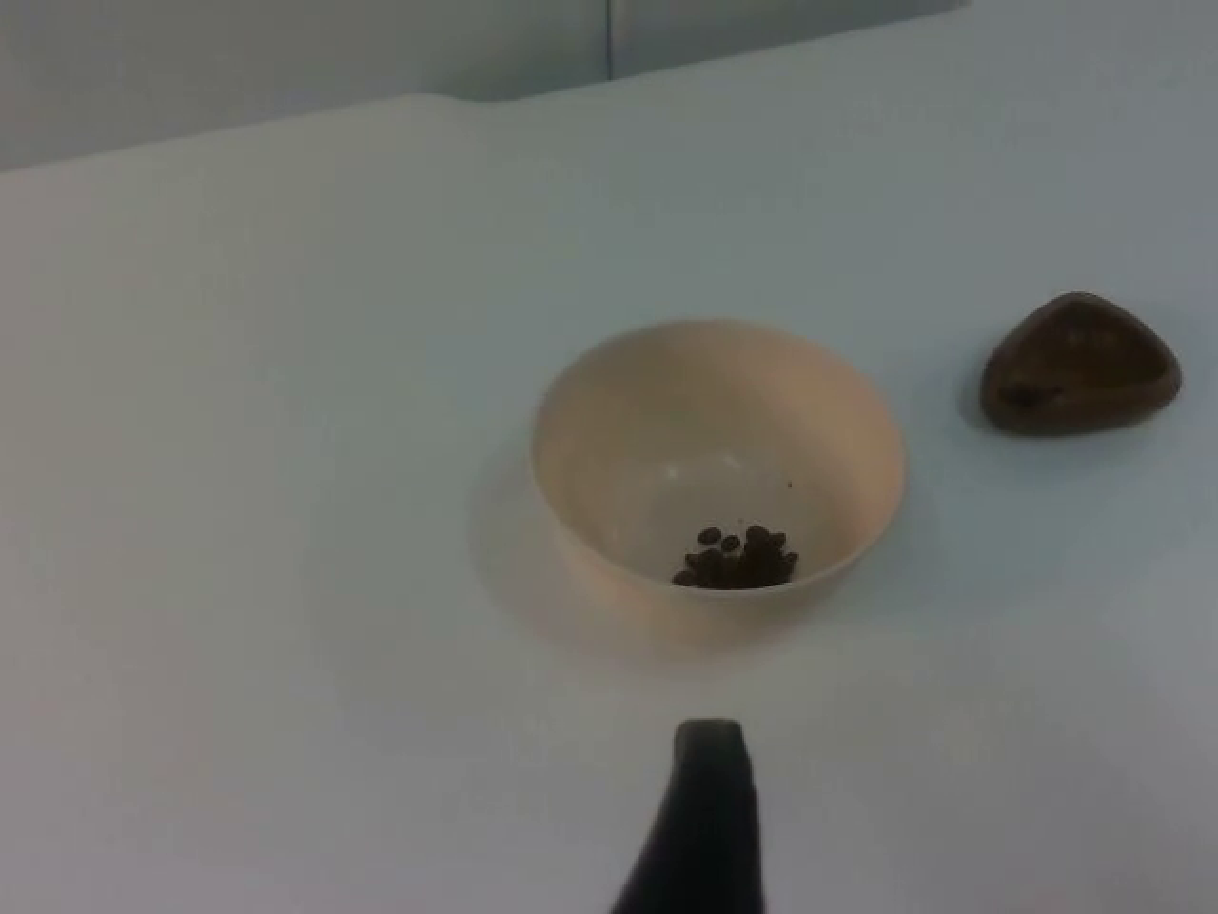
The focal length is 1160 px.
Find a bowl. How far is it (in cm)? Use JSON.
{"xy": [687, 427], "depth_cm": 51.4}
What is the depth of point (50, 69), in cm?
64.7
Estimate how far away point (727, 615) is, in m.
0.418
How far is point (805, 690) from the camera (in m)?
0.453
